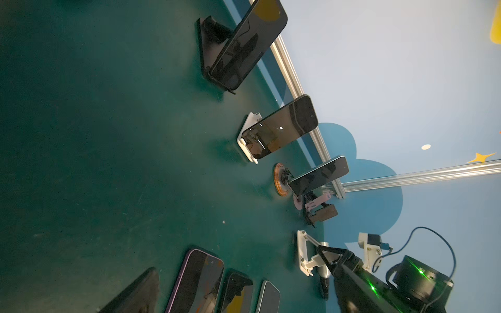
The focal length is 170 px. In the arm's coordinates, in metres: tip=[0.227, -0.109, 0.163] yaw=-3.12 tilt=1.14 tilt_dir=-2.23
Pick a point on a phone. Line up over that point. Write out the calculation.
Phone: pixel (293, 121)
Going straight down, the gripper lands at: (124, 257)
Error right in the picture ≈ 0.199 m
Error up in the picture ≈ 0.208 m
Picture right, in the arm's axes = (cos(yaw), sin(yaw)) = (cos(-3.12), sin(-3.12)) = (-1.000, -0.022)
Picture up, in the arm's axes = (-sin(yaw), cos(yaw)) = (0.022, -1.000)
Move = error right × picture right + error up × picture up = 0.199 × (-1.000, -0.022) + 0.208 × (0.022, -1.000) = (-0.194, -0.212) m
New position = tip + move = (0.227, -0.109) + (-0.194, -0.212) = (0.033, -0.321) m
Length of the move = √((-0.194)² + (-0.212)²) = 0.287 m
Already lined up (within 0.02 m)? 0.287 ≥ 0.02, so no
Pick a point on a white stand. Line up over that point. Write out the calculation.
White stand: pixel (253, 116)
Going straight down, the gripper lands at: (124, 257)
Error right in the picture ≈ 0.218 m
Error up in the picture ≈ 0.270 m
Picture right, in the arm's axes = (cos(yaw), sin(yaw)) = (cos(-3.12), sin(-3.12)) = (-1.000, -0.022)
Picture up, in the arm's axes = (-sin(yaw), cos(yaw)) = (0.022, -1.000)
Move = error right × picture right + error up × picture up = 0.218 × (-1.000, -0.022) + 0.270 × (0.022, -1.000) = (-0.212, -0.275) m
New position = tip + move = (0.227, -0.109) + (-0.212, -0.275) = (0.015, -0.384) m
Length of the move = √((-0.212)² + (-0.275)²) = 0.347 m
Already lined up (within 0.02 m)? 0.347 ≥ 0.02, so no
